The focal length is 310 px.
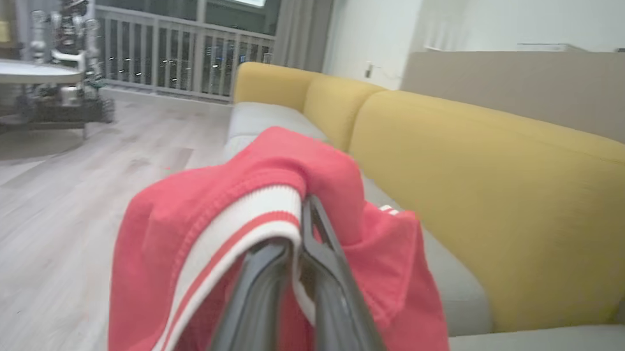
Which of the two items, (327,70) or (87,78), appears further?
(327,70)

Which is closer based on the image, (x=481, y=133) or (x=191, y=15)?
(x=481, y=133)

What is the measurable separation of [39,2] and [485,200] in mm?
3960

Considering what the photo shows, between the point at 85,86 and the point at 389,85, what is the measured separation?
2.313m

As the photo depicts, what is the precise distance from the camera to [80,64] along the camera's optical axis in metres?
2.215

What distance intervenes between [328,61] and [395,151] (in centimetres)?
251.1

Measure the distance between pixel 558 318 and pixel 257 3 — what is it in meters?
3.850

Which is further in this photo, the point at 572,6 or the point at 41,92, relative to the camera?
the point at 41,92

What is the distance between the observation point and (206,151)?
2.305 m

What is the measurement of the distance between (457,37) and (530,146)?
53.83 inches

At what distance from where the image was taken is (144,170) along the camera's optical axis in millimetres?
1754

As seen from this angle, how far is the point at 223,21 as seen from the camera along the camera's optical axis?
11.608ft

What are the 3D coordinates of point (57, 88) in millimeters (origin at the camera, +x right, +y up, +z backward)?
(-1991, 685, -2262)

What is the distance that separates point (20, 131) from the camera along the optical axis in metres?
1.915

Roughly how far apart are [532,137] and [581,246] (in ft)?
0.807

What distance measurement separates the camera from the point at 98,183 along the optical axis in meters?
1.493

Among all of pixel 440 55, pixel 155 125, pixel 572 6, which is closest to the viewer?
pixel 572 6

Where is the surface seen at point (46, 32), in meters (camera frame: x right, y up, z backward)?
(-1.923, 1.038, -2.072)

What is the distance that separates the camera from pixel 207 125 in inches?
122.95

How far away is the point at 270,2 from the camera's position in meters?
3.569

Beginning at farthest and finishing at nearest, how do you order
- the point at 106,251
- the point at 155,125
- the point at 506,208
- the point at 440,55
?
1. the point at 155,125
2. the point at 440,55
3. the point at 106,251
4. the point at 506,208

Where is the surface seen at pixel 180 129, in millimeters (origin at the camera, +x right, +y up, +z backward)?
(-1206, 420, -2770)

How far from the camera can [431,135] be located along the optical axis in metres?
1.014
